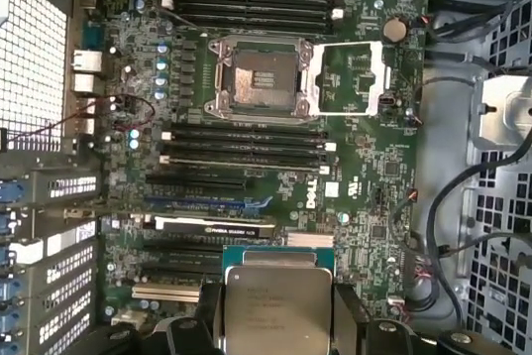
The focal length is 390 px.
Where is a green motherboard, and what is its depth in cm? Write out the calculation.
Position in the image: (273, 138)
Opposite edges: (103, 145), (414, 161)
Span in the image = √((414 - 103)² + (161 - 145)²) = 311 px
Physical span ≈ 28.4 cm
Distance from the camera = focal length · physical span / span in the image = 390 · 28.4 / 311 = 35.6 cm
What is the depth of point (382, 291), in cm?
36.0
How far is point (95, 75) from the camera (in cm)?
33.2
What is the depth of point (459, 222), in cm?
37.5
